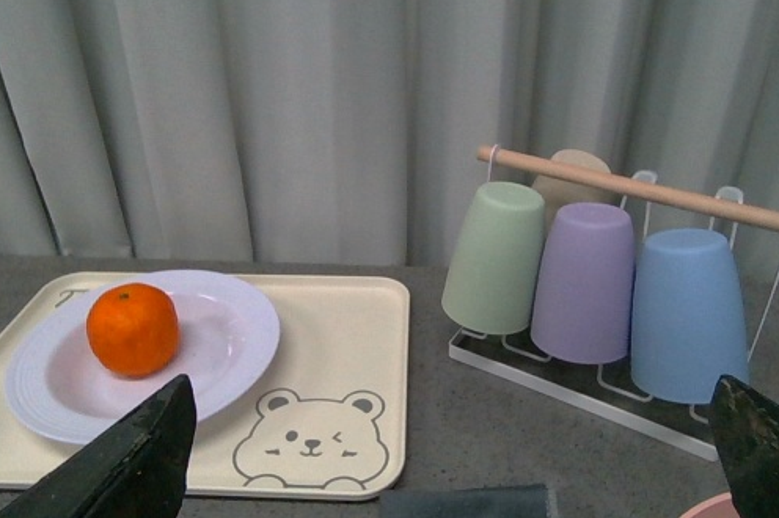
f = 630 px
The width of the orange is 7.4 cm.
The camera sees the plate seen at 62,393 at a depth of 50.2 cm.
